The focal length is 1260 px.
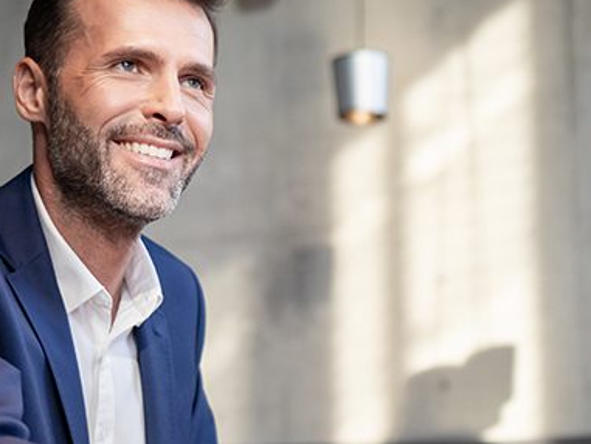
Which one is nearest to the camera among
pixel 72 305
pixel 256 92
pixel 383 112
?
pixel 72 305

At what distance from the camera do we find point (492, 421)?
250 inches

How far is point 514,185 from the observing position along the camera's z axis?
258 inches

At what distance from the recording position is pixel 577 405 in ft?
20.4

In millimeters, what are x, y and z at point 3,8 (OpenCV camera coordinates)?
(-1725, -1261, 7830)

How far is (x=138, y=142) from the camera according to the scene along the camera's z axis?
6.55ft

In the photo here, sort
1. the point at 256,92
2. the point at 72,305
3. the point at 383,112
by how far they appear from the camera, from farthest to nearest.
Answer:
the point at 256,92
the point at 383,112
the point at 72,305

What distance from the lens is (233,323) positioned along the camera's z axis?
272 inches

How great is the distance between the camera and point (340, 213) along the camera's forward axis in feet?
22.5

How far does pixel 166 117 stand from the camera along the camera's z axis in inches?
79.4

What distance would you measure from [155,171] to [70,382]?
0.42 m

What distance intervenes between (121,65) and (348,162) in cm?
491

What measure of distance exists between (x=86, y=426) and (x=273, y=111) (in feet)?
18.1

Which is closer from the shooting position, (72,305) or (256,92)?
(72,305)

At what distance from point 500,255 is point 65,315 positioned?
4980 millimetres

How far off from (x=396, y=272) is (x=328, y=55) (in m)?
1.30

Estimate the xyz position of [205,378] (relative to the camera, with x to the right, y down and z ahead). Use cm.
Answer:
(-48, 83, 676)

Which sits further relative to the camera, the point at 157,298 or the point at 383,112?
the point at 383,112

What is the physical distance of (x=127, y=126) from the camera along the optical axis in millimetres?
1994

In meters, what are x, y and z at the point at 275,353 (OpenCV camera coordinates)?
(-0.11, 0.71, 6.82)

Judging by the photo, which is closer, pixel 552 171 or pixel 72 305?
pixel 72 305

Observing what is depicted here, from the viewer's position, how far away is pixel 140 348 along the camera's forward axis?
6.25 ft

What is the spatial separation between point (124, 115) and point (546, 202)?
4749mm
